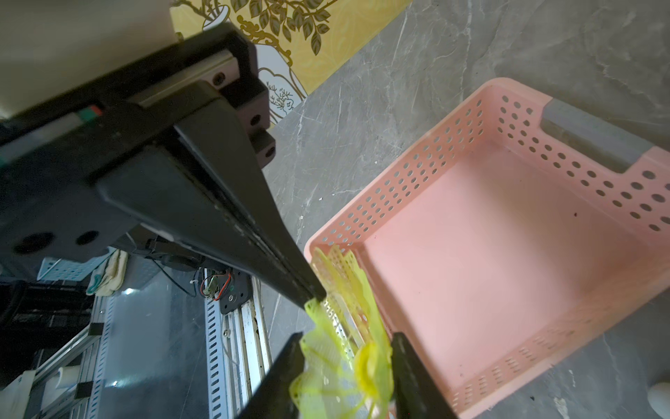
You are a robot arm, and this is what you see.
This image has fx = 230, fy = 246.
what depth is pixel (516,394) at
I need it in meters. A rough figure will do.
0.22 m
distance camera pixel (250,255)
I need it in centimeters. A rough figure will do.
9 cm
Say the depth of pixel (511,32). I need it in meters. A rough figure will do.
0.37 m
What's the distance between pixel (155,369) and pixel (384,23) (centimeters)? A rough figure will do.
84 cm
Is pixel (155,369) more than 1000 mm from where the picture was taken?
nope
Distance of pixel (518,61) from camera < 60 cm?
yep
